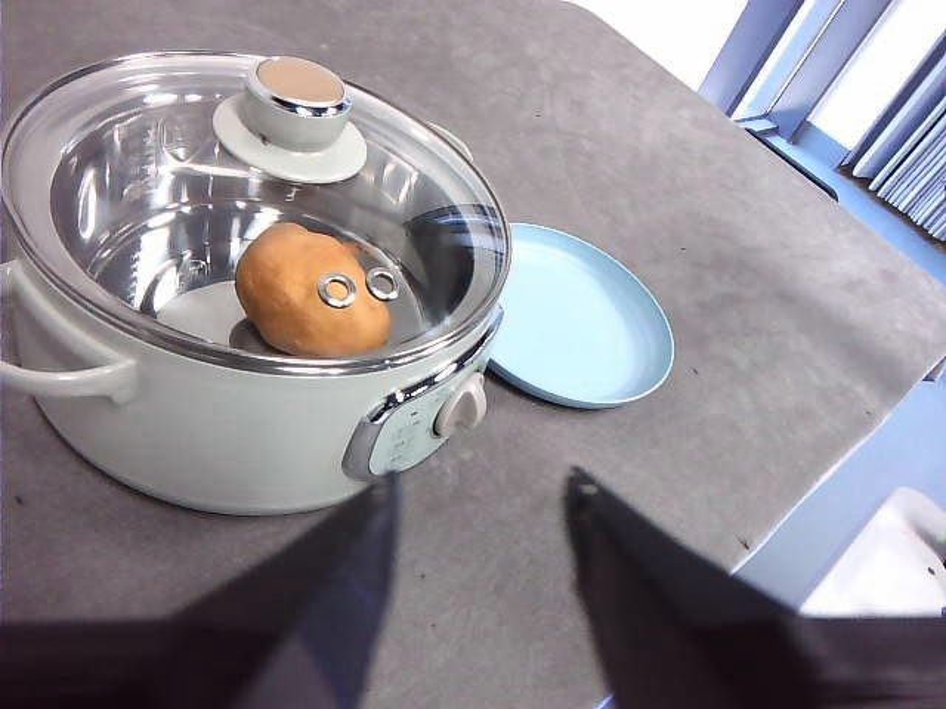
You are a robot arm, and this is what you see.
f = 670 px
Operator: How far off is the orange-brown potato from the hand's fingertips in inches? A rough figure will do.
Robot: 9 inches
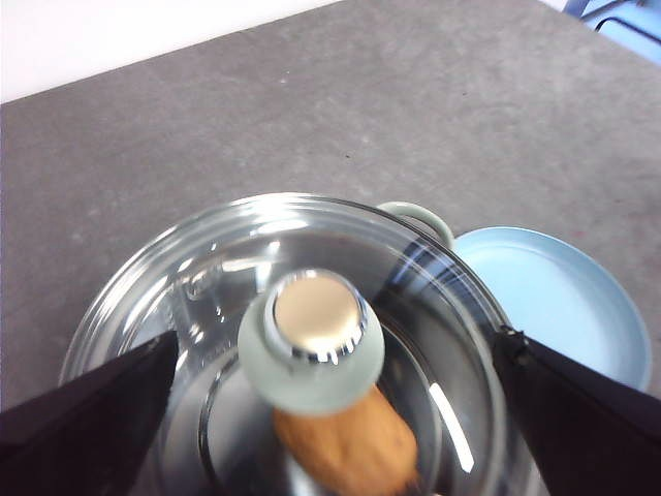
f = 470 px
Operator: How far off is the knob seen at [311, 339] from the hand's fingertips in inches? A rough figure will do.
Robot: 3 inches
